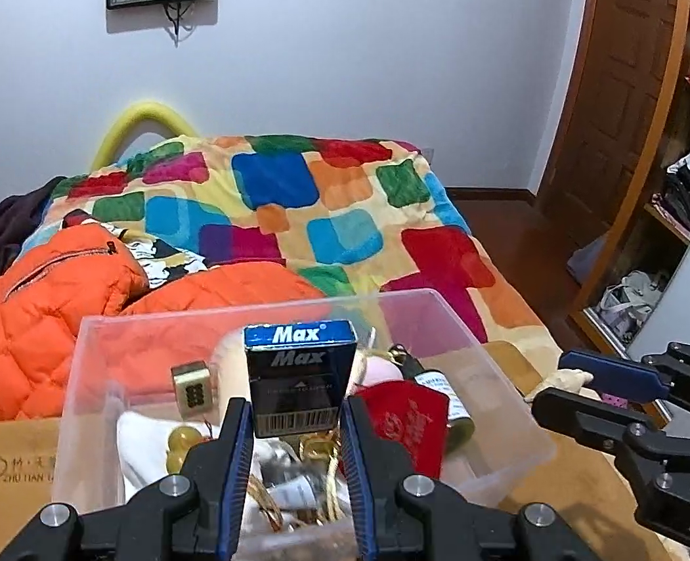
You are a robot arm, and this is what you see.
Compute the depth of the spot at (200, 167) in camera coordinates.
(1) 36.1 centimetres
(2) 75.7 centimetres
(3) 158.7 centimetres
2

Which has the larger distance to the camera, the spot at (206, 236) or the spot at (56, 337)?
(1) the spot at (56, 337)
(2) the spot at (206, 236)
2

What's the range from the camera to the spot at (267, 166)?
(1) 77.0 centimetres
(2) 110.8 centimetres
1

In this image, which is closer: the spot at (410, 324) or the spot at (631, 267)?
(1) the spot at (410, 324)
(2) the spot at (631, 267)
1

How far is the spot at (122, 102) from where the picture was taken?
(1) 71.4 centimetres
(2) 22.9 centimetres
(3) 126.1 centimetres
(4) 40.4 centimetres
3

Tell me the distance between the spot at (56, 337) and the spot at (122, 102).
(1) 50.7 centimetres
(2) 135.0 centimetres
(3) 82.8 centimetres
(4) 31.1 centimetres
2

